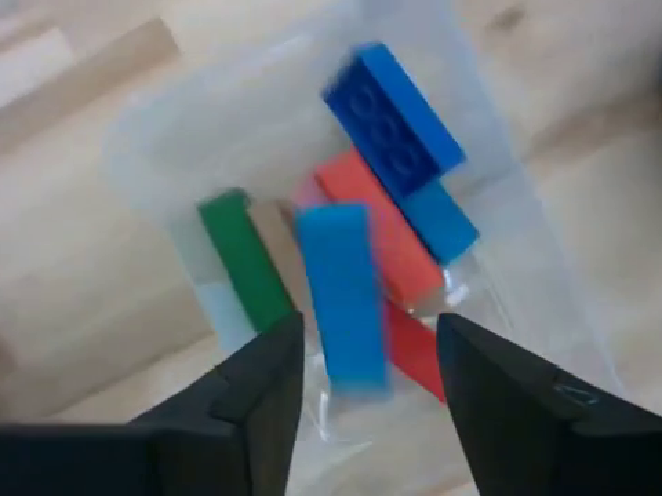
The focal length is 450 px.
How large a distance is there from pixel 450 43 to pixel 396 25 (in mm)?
31

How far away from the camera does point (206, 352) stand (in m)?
0.25

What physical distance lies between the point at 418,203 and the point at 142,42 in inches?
6.91

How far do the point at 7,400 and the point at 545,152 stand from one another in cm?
33.7

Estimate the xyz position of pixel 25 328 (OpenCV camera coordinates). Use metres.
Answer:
(-0.177, 0.047, 0.256)

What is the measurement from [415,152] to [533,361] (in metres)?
0.13

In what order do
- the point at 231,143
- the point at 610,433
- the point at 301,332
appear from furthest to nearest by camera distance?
the point at 231,143 > the point at 301,332 > the point at 610,433

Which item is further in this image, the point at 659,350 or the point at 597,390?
the point at 659,350

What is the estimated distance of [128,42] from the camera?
247mm

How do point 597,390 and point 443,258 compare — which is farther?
point 443,258

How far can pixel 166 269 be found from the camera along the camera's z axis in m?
0.25

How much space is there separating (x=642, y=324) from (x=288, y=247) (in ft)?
0.65

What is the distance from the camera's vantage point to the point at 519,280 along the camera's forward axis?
0.24 meters

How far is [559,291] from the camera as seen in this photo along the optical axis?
0.24 metres

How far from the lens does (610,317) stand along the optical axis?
0.24 meters

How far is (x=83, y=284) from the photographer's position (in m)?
0.25

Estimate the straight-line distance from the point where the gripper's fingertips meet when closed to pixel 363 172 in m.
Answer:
0.12

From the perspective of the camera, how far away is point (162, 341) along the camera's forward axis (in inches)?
9.97

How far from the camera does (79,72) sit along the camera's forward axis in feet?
0.82

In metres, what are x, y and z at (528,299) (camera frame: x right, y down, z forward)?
(0.109, 0.028, 0.244)

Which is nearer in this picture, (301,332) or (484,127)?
(301,332)

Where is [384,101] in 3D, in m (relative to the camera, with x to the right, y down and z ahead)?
(0.023, -0.062, 0.190)

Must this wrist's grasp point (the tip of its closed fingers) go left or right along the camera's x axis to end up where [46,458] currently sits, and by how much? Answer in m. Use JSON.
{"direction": "left", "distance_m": 0.033}

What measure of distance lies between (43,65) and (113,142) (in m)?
0.06

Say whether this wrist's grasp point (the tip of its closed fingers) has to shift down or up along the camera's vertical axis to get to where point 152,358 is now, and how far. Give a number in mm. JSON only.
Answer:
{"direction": "down", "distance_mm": 43}

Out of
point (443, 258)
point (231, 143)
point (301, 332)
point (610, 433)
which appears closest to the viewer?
point (610, 433)

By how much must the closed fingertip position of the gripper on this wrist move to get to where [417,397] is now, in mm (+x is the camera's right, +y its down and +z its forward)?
(38, 63, 139)
